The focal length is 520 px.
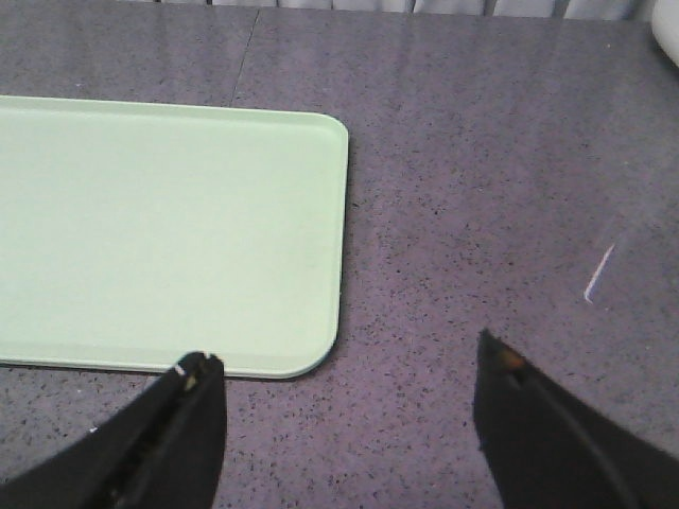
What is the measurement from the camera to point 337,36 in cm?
60.8

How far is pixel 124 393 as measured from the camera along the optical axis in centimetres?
30.4

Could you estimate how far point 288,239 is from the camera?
385mm

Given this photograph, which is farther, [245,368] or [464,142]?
[464,142]

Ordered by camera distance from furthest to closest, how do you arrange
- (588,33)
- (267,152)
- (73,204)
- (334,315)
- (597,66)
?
(588,33), (597,66), (267,152), (73,204), (334,315)

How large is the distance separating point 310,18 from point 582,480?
0.647 meters

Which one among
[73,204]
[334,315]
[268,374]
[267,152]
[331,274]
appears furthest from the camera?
[267,152]

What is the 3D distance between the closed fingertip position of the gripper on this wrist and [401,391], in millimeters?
203

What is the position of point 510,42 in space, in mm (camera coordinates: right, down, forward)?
(201, -230, 607)

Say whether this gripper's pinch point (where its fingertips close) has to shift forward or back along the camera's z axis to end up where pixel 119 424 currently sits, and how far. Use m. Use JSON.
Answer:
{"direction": "back", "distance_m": 0.034}

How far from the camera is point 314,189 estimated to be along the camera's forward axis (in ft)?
1.389

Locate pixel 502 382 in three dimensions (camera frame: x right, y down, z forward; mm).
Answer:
(31, 26, 97)

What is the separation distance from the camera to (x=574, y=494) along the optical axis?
0.071 m

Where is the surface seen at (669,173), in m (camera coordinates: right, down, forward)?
(0.285, -0.059, 0.451)

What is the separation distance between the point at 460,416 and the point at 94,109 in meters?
0.409

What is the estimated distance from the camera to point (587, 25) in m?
0.639

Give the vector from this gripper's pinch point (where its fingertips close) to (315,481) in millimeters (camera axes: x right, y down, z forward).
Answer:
(-14, 93, 157)

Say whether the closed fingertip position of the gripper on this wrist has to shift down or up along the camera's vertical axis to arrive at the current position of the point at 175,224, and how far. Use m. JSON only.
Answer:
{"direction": "up", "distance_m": 0.045}

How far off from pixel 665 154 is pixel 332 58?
33.7 cm

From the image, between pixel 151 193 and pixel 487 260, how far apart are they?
0.860 ft

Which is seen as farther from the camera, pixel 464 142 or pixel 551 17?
pixel 551 17

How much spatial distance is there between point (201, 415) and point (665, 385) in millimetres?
314

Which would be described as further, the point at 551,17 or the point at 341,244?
the point at 551,17

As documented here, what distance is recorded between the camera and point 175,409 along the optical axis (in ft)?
0.291

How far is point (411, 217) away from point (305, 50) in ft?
0.915

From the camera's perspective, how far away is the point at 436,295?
35.7cm

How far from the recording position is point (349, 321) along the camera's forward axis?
13.40 inches
